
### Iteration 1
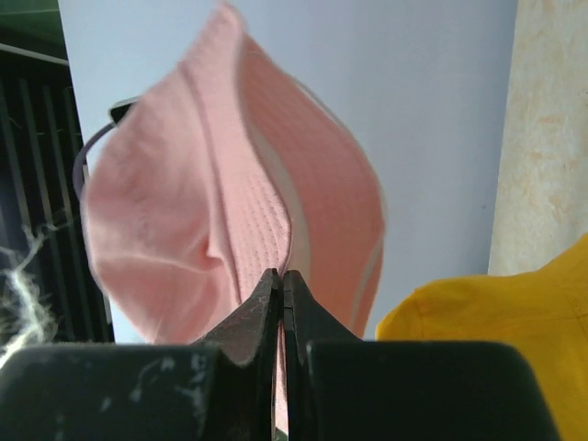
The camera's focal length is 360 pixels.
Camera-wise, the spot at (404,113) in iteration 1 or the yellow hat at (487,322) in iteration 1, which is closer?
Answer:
The yellow hat at (487,322) in iteration 1, by the look of it.

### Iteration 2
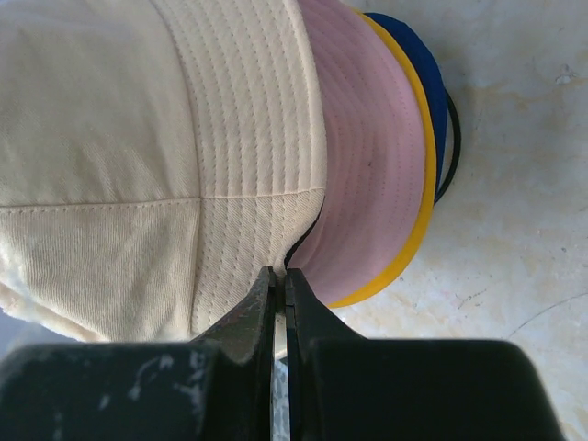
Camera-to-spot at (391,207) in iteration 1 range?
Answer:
About 78.9 cm.
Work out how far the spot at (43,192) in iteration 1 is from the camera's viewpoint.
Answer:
Maybe 200.4 cm.
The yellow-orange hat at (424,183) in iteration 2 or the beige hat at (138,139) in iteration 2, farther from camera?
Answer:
The yellow-orange hat.
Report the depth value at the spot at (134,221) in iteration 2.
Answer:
Roughly 16.1 cm.
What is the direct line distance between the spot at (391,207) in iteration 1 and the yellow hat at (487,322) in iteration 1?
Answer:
Just about 60.1 cm.
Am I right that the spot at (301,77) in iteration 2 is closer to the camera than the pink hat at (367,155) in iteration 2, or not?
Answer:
yep
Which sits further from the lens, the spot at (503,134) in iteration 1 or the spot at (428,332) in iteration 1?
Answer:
I think the spot at (503,134) in iteration 1.
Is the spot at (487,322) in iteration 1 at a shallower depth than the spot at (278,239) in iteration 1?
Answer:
nope
